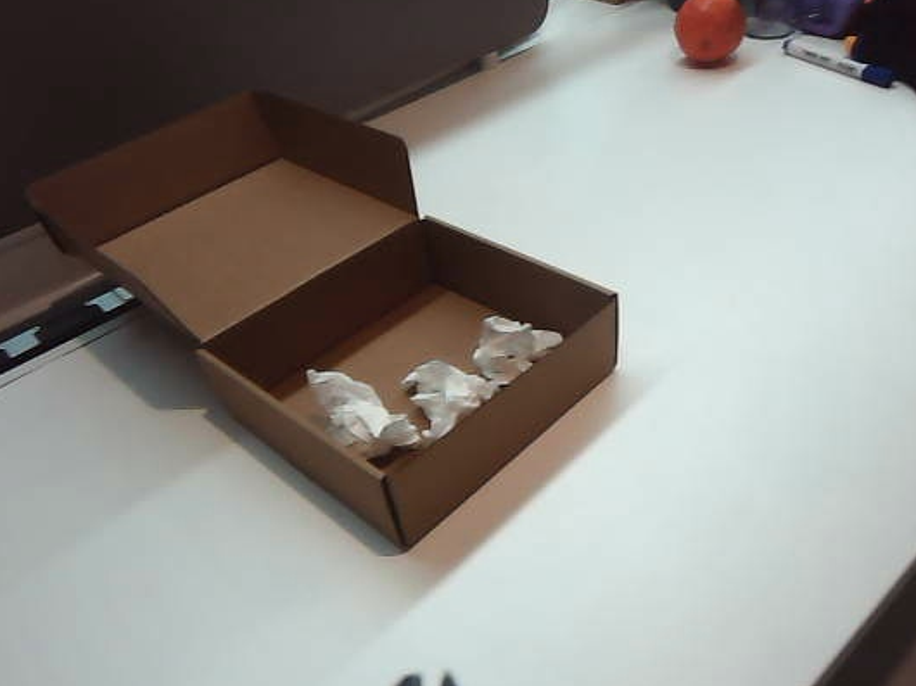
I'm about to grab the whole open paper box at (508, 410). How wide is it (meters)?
About 0.223 meters, judging by the image.

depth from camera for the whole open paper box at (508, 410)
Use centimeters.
Close to 46.4 centimeters.

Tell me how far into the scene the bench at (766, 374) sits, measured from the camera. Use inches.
Estimated at 20.8 inches.

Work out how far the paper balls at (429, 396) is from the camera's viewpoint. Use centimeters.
Depth: 51.2 centimeters.

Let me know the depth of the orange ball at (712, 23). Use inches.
34.1 inches from the camera.

